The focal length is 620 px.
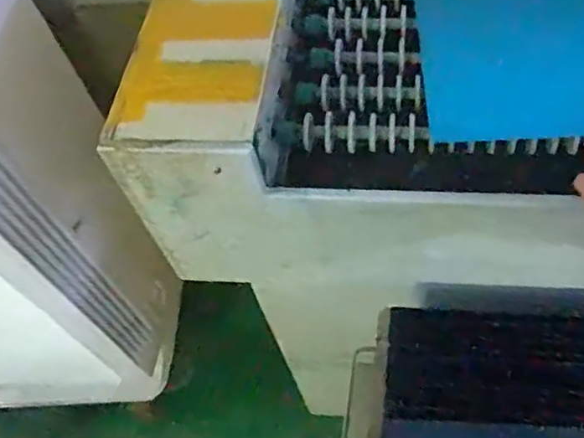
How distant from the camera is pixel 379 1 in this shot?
749 millimetres

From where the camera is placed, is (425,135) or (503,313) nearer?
(425,135)

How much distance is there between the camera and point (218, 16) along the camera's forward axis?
0.66m

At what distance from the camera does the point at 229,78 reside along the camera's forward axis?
618mm

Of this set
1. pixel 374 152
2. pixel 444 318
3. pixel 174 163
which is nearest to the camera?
pixel 174 163

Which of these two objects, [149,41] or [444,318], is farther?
[444,318]

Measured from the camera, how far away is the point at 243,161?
22.30 inches

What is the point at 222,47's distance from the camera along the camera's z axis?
637 mm

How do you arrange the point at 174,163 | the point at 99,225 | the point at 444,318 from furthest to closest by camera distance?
the point at 99,225 > the point at 444,318 > the point at 174,163

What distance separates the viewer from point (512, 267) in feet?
2.24

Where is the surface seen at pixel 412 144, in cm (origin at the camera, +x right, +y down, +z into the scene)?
(12.7, -7.9, 63.9)

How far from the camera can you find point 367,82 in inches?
26.88

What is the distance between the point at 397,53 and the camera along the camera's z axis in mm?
694

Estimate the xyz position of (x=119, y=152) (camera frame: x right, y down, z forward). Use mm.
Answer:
(-158, -63, 587)

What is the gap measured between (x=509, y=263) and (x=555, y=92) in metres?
0.20

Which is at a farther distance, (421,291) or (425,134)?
(421,291)

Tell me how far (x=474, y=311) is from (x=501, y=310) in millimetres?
30

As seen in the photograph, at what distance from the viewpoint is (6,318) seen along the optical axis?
67.23 inches

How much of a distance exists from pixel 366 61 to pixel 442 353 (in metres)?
0.35

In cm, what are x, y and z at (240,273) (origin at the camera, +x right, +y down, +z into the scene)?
(-6.4, 6.7, 81.1)

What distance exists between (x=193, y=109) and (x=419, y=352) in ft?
1.28

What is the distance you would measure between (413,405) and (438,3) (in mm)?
488

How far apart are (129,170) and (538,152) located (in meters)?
0.41
